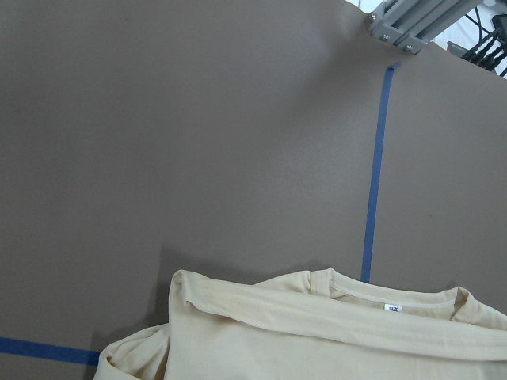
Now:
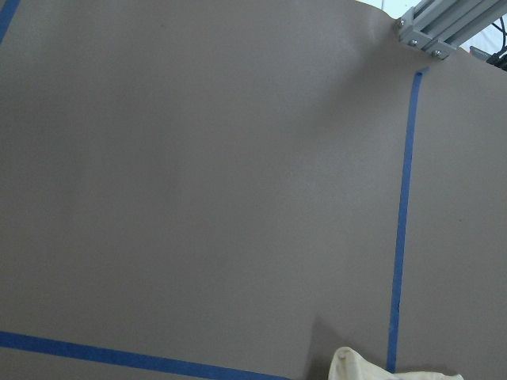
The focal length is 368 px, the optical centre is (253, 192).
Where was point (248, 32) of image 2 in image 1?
[216, 27]
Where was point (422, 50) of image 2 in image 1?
[394, 45]
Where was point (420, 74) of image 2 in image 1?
[391, 69]
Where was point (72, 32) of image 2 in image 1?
[33, 26]
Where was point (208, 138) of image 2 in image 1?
[174, 134]
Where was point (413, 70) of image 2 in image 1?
[384, 65]
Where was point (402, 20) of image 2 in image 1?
[373, 14]
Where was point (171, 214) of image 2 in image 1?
[135, 210]
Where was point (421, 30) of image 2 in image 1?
[392, 25]
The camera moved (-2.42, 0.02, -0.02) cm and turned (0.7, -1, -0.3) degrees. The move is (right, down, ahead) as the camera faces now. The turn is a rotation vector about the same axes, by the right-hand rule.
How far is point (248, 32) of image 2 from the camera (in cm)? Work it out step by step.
Match in image 1: (216, 27)
Lens distortion: small
With the camera's turn undone = (216, 27) rotated by (-0.7, 1, 0.3) degrees = (224, 32)
Shift in x = 224 - 248 = -24 px
Pixels from centre = 224 - 253 = -29 px
Depth = (focal length * move right - pixels from centre * move ahead) / shift = (368 * (-2.42) - (-29) * (-0.02)) / (-24) = (-890.56 - 0.58) / (-24) = -891.14 / (-24) = 37.1 cm
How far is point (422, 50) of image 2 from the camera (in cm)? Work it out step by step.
Match in image 1: (394, 45)
Lens distortion: small
With the camera's turn undone = (394, 45) rotated by (-0.7, 1, 0.3) degrees = (401, 50)
Shift in x = 401 - 422 = -21 px
Pixels from centre = 401 - 253 = 148 px
Depth = (focal length * move right - pixels from centre * move ahead) / shift = (368 * (-2.42) - 148 * (-0.02)) / (-21) = (-890.56 - (-2.96)) / (-21) = -887.6 / (-21) = 42.3 cm
